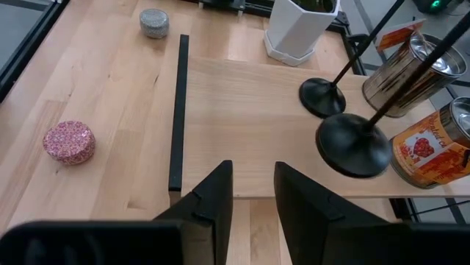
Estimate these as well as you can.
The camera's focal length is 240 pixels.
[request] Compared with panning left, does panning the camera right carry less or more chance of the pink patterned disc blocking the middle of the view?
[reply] less
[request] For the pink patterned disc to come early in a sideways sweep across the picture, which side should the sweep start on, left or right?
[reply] left
